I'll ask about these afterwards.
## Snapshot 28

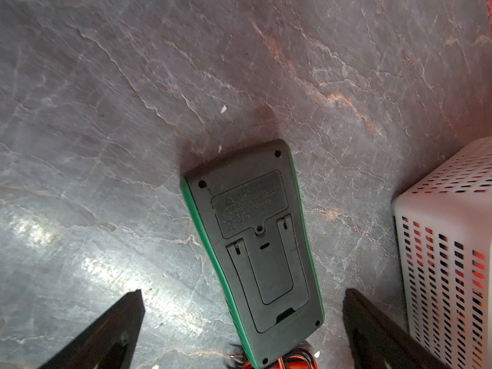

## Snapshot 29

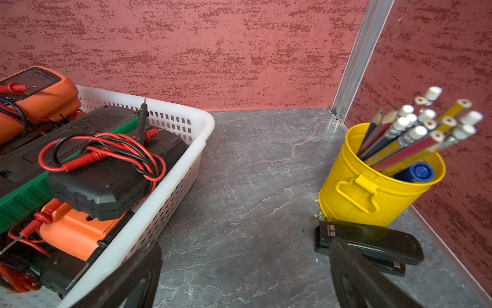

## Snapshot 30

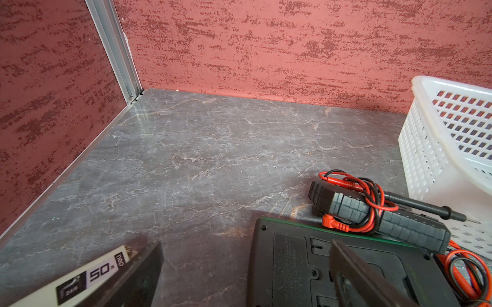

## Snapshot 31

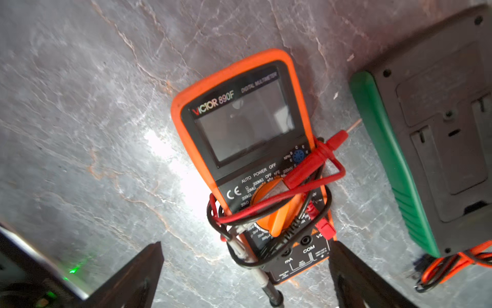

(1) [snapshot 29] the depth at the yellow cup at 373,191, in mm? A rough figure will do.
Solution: 173
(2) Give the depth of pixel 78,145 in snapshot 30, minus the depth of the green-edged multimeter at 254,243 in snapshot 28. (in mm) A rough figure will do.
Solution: 158
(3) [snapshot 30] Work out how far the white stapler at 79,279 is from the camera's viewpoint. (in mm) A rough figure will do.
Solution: 127
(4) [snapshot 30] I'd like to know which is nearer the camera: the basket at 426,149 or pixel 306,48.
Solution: basket at 426,149
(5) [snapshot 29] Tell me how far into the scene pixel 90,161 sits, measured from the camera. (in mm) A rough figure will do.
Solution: 150
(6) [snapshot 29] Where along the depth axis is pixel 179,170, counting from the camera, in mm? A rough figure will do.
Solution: 182
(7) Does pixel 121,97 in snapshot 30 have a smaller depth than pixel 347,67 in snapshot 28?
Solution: no
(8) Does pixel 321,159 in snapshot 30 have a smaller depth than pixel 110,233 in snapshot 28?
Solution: no
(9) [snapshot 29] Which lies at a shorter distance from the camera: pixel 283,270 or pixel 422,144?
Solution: pixel 422,144
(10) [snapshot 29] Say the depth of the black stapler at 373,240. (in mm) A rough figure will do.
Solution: 193
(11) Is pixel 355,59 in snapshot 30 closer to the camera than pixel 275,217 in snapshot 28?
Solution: no
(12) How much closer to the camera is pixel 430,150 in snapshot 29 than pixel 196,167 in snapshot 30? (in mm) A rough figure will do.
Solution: 139
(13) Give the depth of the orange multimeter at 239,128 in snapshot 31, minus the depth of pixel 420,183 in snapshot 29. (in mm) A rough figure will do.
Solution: -39
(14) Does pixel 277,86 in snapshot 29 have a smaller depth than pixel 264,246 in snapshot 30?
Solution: no
